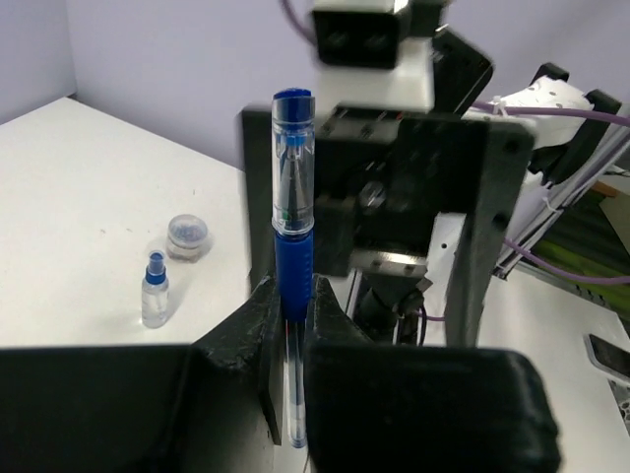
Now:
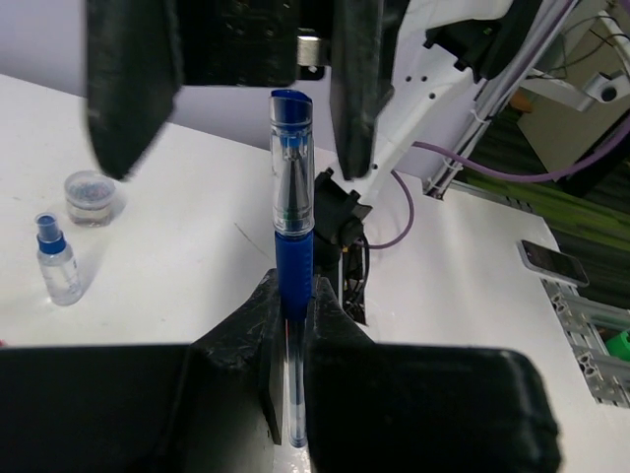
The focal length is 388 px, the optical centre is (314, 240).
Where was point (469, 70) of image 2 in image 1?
[540, 173]
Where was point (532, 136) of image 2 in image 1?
[617, 220]
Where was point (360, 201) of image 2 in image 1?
[427, 276]
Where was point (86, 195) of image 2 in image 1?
[183, 235]
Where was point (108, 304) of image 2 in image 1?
[186, 332]
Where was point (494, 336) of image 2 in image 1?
hidden
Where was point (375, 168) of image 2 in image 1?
[444, 247]
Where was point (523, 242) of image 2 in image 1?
[590, 337]
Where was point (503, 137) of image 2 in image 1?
[584, 218]
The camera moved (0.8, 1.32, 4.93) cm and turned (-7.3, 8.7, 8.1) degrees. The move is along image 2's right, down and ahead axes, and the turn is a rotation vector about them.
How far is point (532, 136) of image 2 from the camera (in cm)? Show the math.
Match in image 1: (617, 220)
Lens distortion: small
Corrected for the turn = (617, 220) rotated by (7.3, -8.7, -8.1) degrees = (528, 139)
Disparity in x = 528 - 532 = -4 px, too small to triangulate
Estimated depth ~ 331.3 cm
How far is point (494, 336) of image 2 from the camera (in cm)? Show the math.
Match in image 1: hidden, so can't triangulate
Estimated depth ~ 61.7 cm
